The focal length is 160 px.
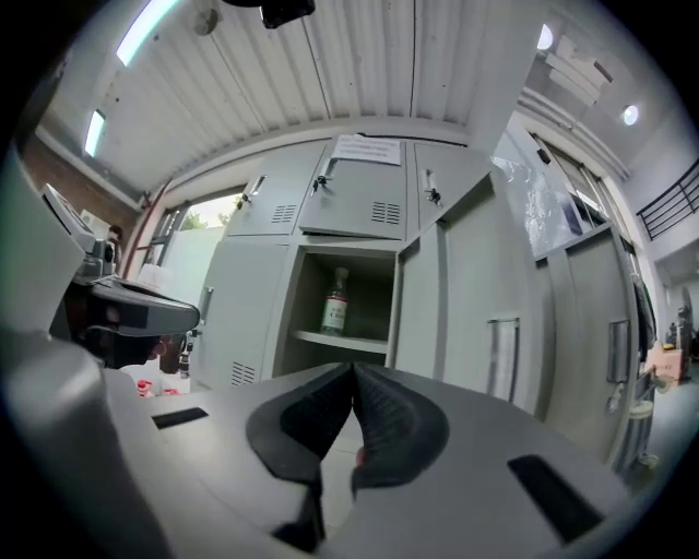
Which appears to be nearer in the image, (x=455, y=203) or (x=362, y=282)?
(x=455, y=203)

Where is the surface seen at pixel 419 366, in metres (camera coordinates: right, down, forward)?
(0.091, 0.116, 0.204)

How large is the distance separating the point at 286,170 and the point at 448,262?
61.3 centimetres

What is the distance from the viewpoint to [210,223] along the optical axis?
1.731m

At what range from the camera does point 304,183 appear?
0.474 metres

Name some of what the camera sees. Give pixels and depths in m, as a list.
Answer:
- bottle (336, 304): 0.462 m

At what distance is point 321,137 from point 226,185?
1.505 meters

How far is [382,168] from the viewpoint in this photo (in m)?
0.435

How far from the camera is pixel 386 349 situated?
0.313 m

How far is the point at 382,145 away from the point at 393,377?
65.3cm

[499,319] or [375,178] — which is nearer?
[499,319]

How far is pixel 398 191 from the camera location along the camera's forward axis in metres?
0.409

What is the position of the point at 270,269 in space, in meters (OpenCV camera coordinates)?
(-0.212, -0.033, 0.397)

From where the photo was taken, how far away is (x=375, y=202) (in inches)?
15.71

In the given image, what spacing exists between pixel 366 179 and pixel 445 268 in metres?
0.356

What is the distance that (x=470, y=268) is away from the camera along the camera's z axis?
0.537ft

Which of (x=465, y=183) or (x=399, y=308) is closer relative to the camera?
(x=399, y=308)

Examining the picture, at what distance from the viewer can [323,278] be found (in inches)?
20.75
